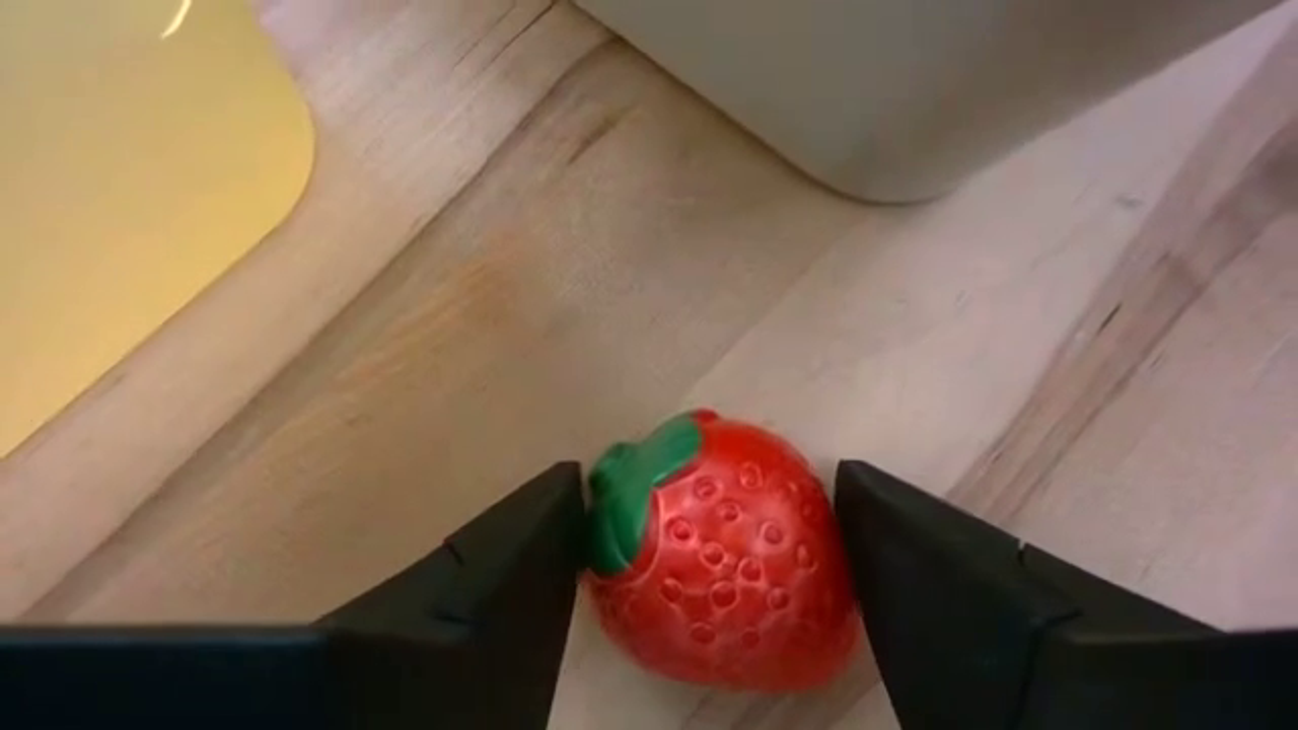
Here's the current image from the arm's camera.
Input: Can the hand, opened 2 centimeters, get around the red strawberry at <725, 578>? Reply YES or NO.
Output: NO.
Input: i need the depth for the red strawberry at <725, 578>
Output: 9.0 centimeters.
